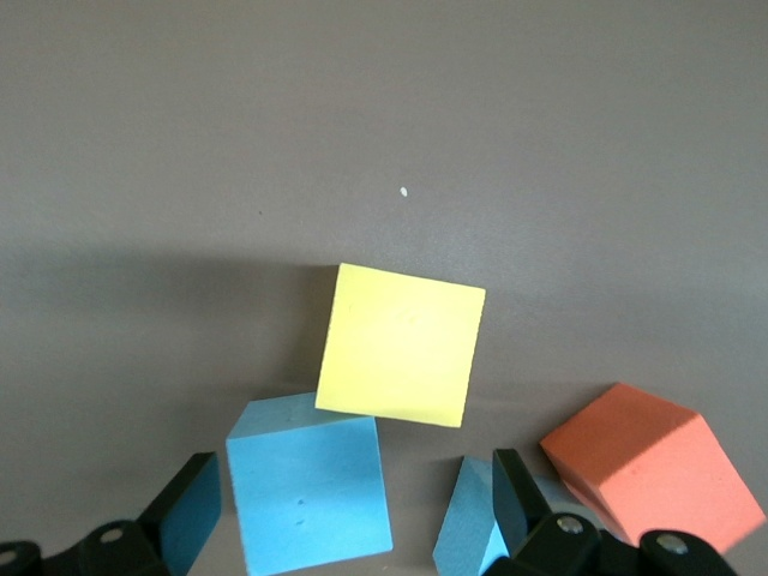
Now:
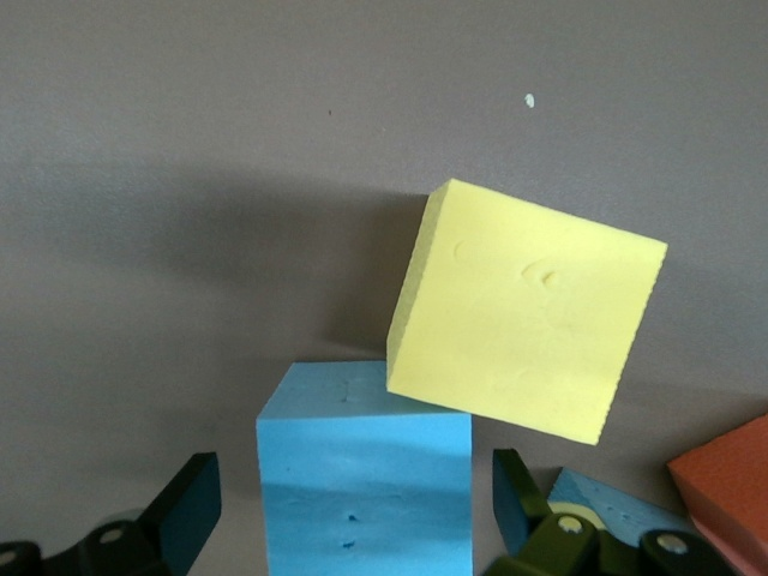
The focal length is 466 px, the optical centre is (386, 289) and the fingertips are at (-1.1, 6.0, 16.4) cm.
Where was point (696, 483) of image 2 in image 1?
[555, 451]
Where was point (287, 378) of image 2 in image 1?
[246, 412]
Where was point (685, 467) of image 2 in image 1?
[550, 442]
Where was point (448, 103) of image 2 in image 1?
[346, 199]
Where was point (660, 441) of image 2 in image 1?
[532, 425]
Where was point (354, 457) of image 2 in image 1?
[298, 457]
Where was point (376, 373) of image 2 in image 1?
[311, 400]
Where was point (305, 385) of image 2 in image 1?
[260, 415]
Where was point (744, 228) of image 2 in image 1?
[564, 265]
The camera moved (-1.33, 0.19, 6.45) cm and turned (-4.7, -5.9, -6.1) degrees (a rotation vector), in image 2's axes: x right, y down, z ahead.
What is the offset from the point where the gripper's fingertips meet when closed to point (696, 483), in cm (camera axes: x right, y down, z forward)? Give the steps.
In image 1: (555, 451)
Lens distortion: small
With the camera's turn undone = (555, 451) rotated by (4.7, 5.9, 6.1) degrees = (589, 435)
Disparity in x = 589 − 696 = -107 px
Pixels from centre = 589 − 386 = 203 px
Depth = (focal length × move right − pixels from centre × move ahead) / disparity = (466 × (-1.33) − 203 × 6.45) / (-107) = (-619.78 − 1309.35) / (-107) = -1929.13 / (-107) = 18.0 cm
Right of the camera ≈ 12.1 cm
Down from the camera ≈ 7.6 cm
From the fingertips = (right, down, depth) − fingertips = (12.1, 7.6, 18.0) − (-1.1, 6.0, 16.4) = (13.2, 1.6, 1.6) cm
Is that point where the fingertips would close? no
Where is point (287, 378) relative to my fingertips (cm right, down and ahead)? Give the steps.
In image 1: (246, 412)
Lens distortion: small
With the camera's turn undone = (246, 412) rotated by (4.7, 5.9, 6.1) degrees = (289, 357)
Disparity in y = 357 − 378 = -21 px
Pixels from centre = 357 − 289 = 68 px
Depth = (focal length × move down − pixels from centre × move ahead) / disparity = (466 × 0.19 − 68 × 6.45) / (-21) = (88.54 − 438.6) / (-21) = -350.06 / (-21) = 16.7 cm
Right of the camera = (x − centre x) × depth / focal length = (287 − 386) × 16.7 / 466 = -3.5 cm
Down from the camera = (y − centre y) × depth / focal length = (378 − 289) × 16.7 / 466 = 3.2 cm
From the fingertips = (right, down, depth) − fingertips = (-3.5, 3.2, 16.7) − (-1.1, 6.0, 16.4) = (-2.4, -2.8, 0.3) cm
Is that point where the fingertips would close? no
